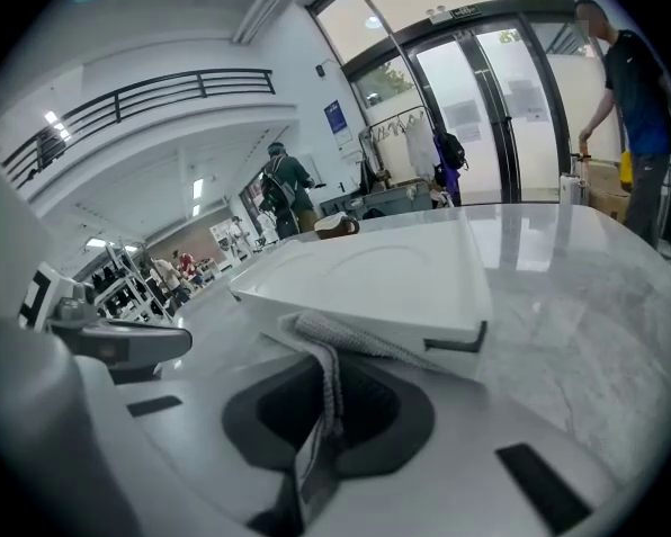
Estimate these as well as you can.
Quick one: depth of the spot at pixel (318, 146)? 2.508 metres from the camera.
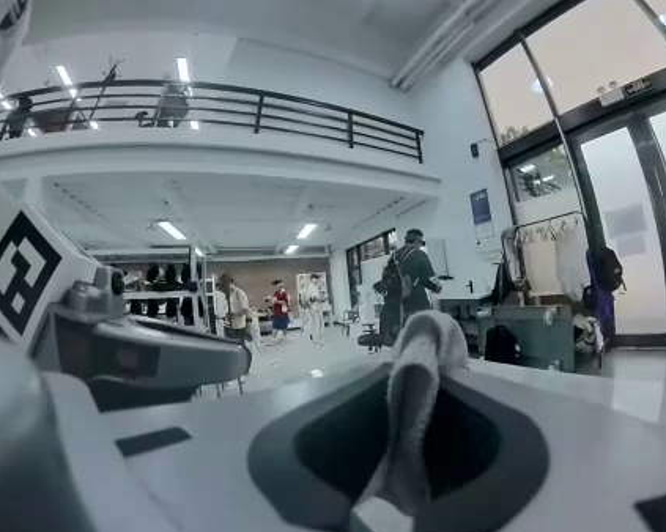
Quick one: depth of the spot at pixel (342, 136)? 3.150 metres from the camera.
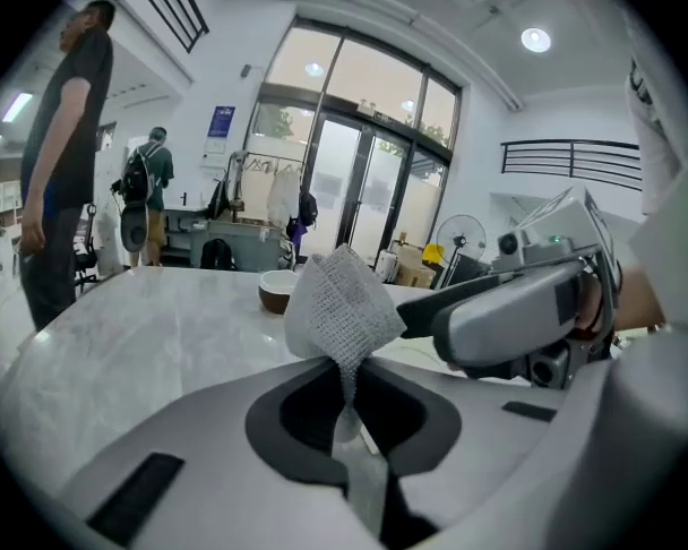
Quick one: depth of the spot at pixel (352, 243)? 2.862 metres from the camera.
